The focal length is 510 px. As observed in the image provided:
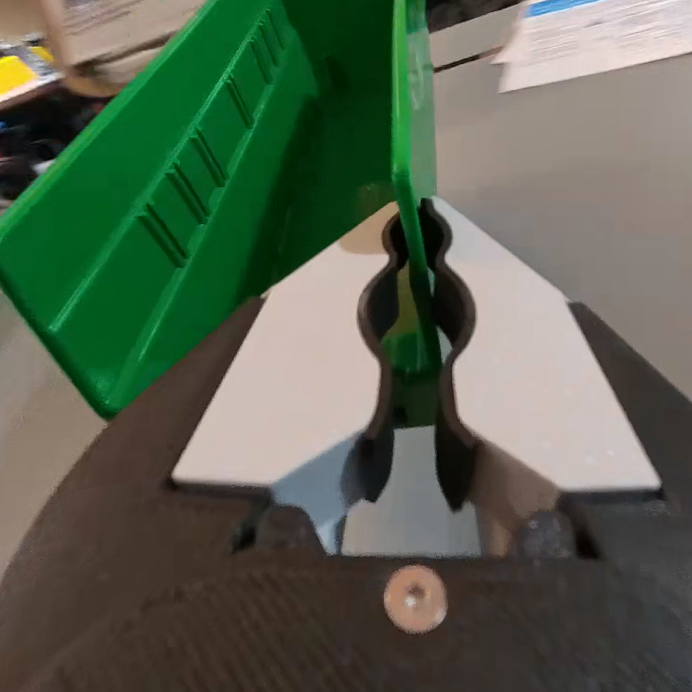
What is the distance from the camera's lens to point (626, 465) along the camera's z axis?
0.07 metres

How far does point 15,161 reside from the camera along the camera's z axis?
79.3 cm

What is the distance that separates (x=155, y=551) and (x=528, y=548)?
42 mm

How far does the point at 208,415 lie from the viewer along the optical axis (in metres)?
0.08

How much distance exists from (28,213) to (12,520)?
25.1 centimetres

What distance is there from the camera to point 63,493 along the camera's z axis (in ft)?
0.24

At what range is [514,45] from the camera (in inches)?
20.42

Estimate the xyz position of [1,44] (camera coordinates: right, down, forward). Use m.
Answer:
(-1.291, -1.176, 1.963)

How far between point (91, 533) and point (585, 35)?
600 mm

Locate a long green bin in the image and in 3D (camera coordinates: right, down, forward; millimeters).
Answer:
[179, 164], at (-59, -69, 189)

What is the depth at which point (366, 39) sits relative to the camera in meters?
0.31

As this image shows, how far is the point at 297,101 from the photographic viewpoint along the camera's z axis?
29.2 centimetres

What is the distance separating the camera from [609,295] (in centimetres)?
25.0

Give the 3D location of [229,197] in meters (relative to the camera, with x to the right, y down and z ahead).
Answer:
(-0.047, -0.065, 0.215)
